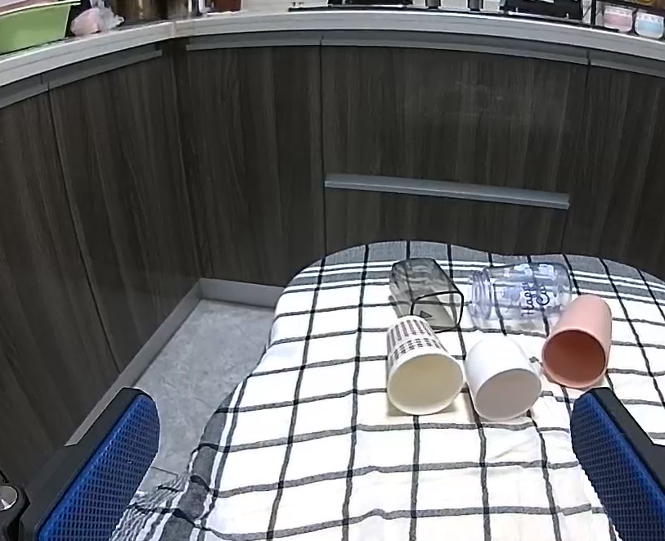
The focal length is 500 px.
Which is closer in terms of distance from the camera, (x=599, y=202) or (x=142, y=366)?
(x=599, y=202)

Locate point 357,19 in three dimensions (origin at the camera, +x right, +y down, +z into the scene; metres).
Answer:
(0.049, -0.539, 0.985)

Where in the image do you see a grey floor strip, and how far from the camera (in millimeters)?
(208,349), 1336 millimeters

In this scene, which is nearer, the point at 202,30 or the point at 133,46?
the point at 133,46

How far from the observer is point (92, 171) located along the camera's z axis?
935 mm

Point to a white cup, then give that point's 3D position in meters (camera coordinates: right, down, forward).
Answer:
(502, 386), at (0.158, 0.110, 0.444)

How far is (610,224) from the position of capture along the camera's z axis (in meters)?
1.081

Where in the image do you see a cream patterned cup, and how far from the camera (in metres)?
(422, 378), 0.463 metres

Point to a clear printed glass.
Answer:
(518,296)

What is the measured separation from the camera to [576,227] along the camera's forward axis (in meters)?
1.108

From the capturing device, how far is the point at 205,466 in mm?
415

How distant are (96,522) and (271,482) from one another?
35.9cm

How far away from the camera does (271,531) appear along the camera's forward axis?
366 millimetres

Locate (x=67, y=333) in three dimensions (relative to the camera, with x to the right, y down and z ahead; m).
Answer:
(-0.535, 0.130, 0.909)

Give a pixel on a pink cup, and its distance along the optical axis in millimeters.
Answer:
[576,353], 499 millimeters

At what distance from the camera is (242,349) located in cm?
134.1

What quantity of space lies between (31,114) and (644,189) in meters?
1.297

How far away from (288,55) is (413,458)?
943 millimetres

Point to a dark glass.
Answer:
(426,292)

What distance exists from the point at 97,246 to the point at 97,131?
24.0cm

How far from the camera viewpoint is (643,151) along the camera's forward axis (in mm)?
972

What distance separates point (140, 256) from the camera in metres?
1.150

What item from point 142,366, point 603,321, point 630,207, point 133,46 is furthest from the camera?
point 142,366
